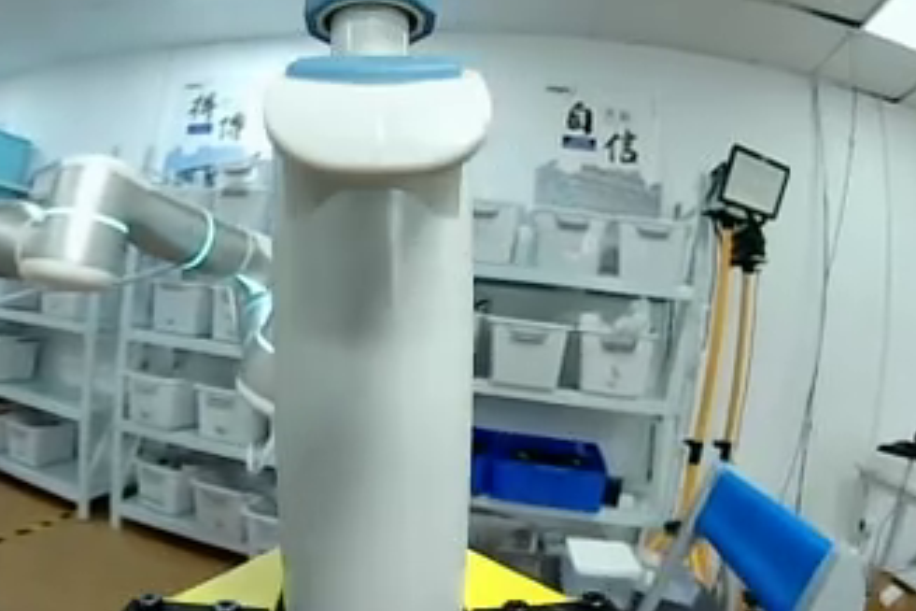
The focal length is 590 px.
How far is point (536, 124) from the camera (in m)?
2.58
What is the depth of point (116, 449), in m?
2.53
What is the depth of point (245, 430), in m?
2.38
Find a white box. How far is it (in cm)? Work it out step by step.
Location: (522, 346)
Edge pixels: (492, 349), (562, 359)
Size in the image = √((562 − 492)² + (359 − 349)²) = 71 px
Actual size ≈ 24.7 cm
Distance from the camera = focal length × actual size ÷ size in the image = 590 × 24.7 ÷ 71 = 205.3 cm
